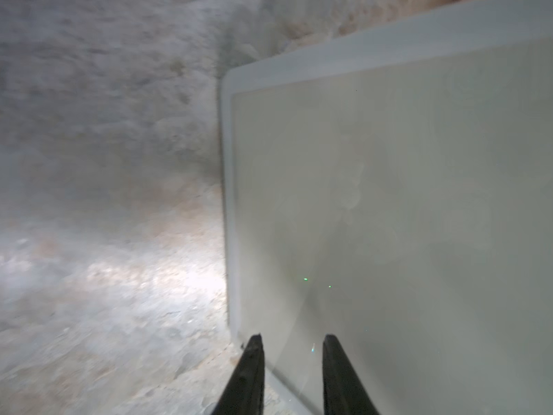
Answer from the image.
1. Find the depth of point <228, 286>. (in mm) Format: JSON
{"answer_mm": 163}
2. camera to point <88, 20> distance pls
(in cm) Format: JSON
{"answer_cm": 10.7}
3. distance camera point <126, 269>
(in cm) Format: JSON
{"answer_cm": 13.5}
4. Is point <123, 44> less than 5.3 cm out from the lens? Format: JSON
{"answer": false}
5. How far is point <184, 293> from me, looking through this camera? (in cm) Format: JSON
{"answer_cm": 15.2}
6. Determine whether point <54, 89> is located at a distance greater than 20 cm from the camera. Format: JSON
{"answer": false}
